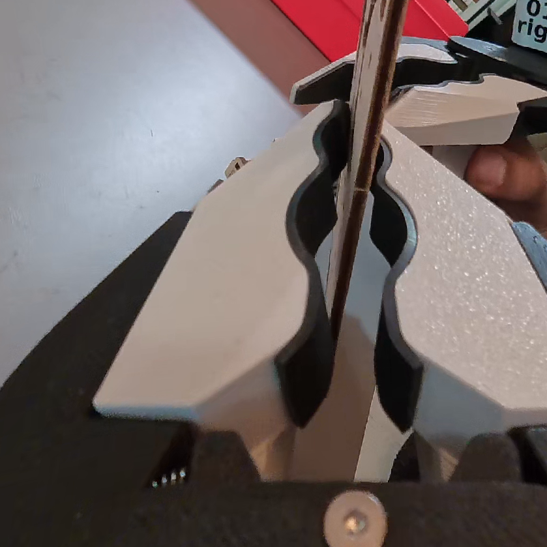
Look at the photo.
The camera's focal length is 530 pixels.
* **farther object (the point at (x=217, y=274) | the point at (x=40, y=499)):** The point at (x=217, y=274).
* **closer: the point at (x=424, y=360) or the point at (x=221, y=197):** The point at (x=424, y=360).
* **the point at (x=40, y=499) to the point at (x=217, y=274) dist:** 3 cm.
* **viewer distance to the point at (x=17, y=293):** 19 cm.
